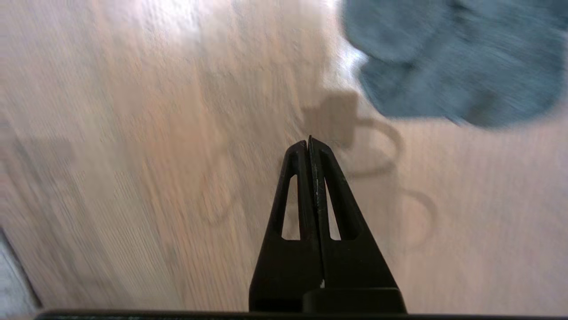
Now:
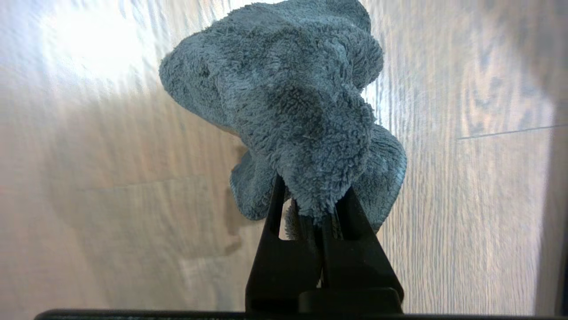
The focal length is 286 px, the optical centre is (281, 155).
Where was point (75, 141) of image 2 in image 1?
[208, 19]
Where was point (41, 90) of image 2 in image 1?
out of view
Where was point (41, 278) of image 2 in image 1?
[175, 163]
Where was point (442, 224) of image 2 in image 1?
out of view
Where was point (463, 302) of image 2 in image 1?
out of view
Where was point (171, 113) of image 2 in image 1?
out of view
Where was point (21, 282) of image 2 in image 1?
[160, 165]
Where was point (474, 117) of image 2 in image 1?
out of view
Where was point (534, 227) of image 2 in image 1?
out of view
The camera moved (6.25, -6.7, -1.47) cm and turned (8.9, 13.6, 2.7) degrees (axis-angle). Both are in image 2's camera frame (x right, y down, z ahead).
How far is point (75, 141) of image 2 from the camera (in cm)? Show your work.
Same point in image 1: (208, 19)
Lens distortion: small
Corrected for the turn = (208, 19) rotated by (-8.9, -13.6, -2.7) degrees = (131, 66)
Shift in y = 66 - 141 = -75 px
Pixels from centre = 66 - 155 = -89 px
Depth = (focal length * move down - pixels from centre * move ahead) / shift = (286 * (-6.7) - (-89) * (-1.47)) / (-75) = (-1916.2 - 130.83) / (-75) = -2047.03 / (-75) = 27.3 cm
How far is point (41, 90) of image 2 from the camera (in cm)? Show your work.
Same point in image 1: out of view, so can't triangulate
Depth: about 26.0 cm
